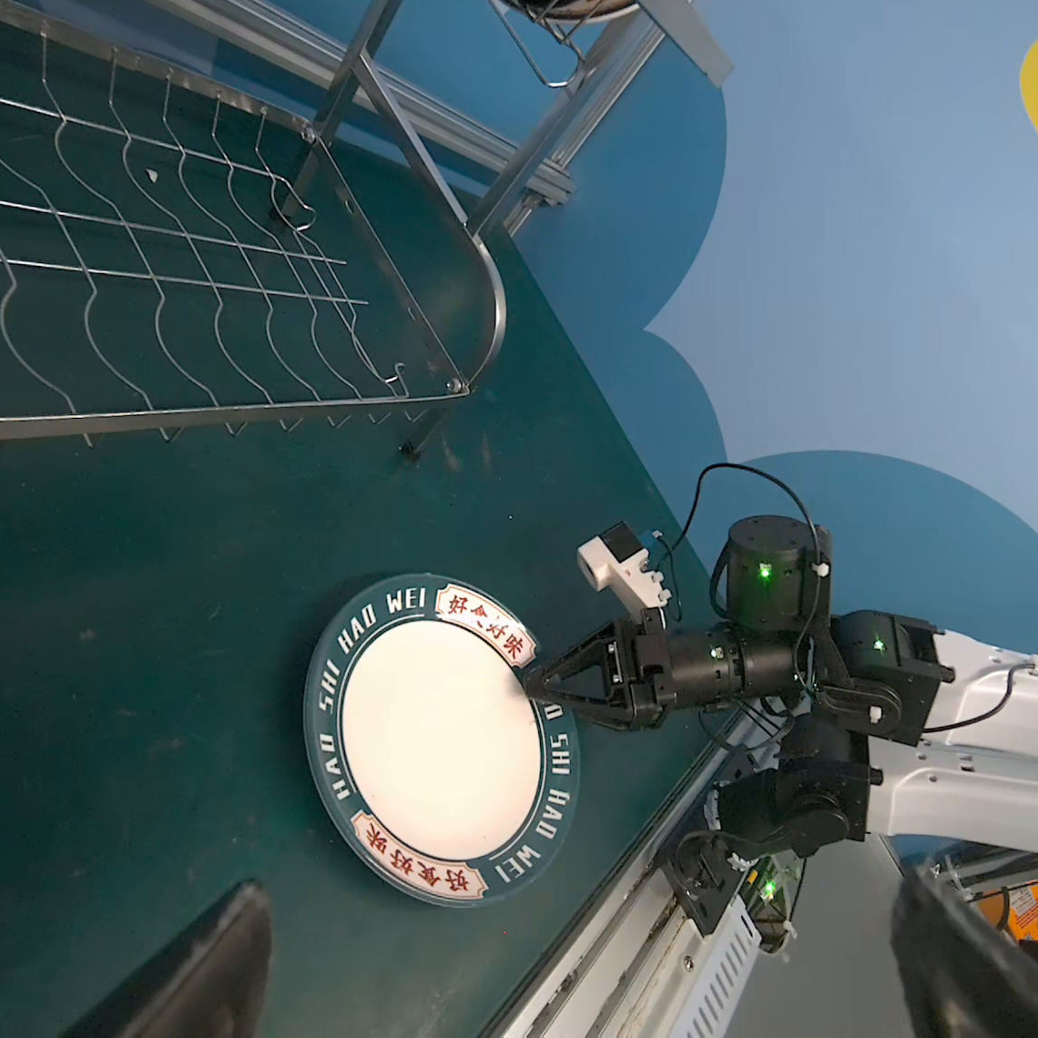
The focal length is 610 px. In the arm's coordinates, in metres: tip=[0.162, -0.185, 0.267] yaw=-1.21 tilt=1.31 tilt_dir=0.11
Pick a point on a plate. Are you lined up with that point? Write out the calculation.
Plate: pixel (442, 738)
Going straight down, the gripper lands: below the image
Gap right in the image ≈ 0.109 m
Gap up in the image ≈ 0.153 m
Image right, in the arm's axes = (cos(yaw), sin(yaw)) = (cos(-1.21), sin(-1.21)) = (0.353, -0.936)
Image up, in the arm's axes = (-sin(yaw), cos(yaw)) = (0.936, 0.353)
Move = gap right * image right + gap up * image up = 0.109 * (0.353, -0.936) + 0.153 * (0.936, 0.353) = (0.182, -0.048) m
Goal = tip + move = (0.162, -0.185) + (0.182, -0.048) = (0.344, -0.233) m
Length of the move = sqrt(0.182^2 + (-0.048)^2) = 0.188 m
Lined up (within 0.02 m)? 0.188 >= 0.02, so no
